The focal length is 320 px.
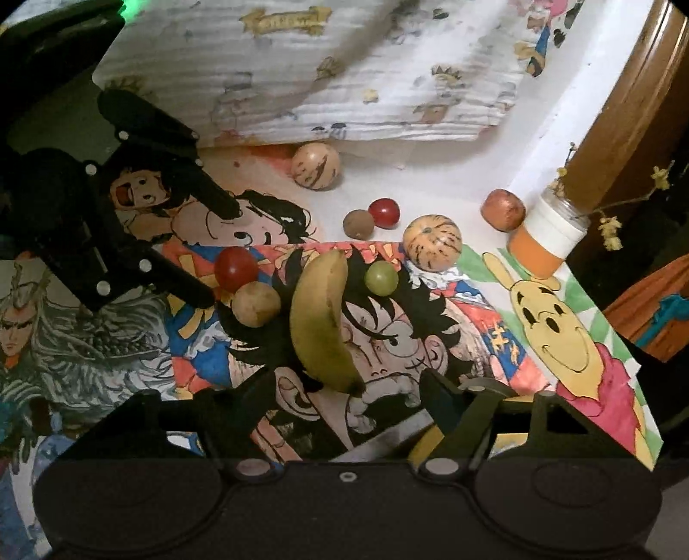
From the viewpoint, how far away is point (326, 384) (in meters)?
0.169

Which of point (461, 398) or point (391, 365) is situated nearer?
point (461, 398)

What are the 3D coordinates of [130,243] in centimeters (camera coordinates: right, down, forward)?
(-10.6, -2.6, 12.9)

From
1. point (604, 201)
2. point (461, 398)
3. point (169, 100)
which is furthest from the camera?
point (604, 201)

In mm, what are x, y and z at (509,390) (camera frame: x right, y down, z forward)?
(122, 70, 214)

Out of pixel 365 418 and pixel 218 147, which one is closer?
pixel 365 418

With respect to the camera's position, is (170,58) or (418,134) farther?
(418,134)

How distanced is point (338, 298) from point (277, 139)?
0.189 metres

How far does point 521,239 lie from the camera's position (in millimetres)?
387

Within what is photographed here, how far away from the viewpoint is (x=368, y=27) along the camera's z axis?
0.697 feet

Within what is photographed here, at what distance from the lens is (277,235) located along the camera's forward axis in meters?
0.257

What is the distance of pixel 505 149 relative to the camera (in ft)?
1.358

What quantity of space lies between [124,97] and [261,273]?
0.165 metres

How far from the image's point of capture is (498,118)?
12.75 inches

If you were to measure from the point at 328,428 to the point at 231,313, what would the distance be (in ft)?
0.296

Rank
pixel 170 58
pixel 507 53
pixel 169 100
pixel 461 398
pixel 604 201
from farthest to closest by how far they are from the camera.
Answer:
pixel 604 201, pixel 507 53, pixel 169 100, pixel 170 58, pixel 461 398

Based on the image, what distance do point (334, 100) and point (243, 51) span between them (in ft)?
0.348

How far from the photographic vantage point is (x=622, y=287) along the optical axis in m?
0.541

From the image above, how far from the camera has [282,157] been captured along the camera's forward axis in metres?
0.317

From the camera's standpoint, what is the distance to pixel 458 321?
0.873ft

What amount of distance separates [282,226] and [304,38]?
0.169m

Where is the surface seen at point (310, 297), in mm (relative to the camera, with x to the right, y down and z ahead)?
(-22, 0, 190)

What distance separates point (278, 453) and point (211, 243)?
157 millimetres
